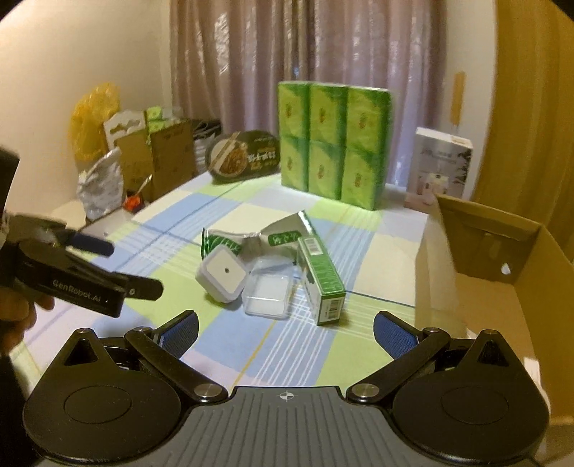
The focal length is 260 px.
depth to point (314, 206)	0.575m
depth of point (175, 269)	0.403m
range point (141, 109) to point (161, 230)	1.612m
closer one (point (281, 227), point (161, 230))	Point (281, 227)
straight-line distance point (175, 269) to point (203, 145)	1.312m
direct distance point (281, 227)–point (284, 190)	0.245m
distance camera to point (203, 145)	1.494m
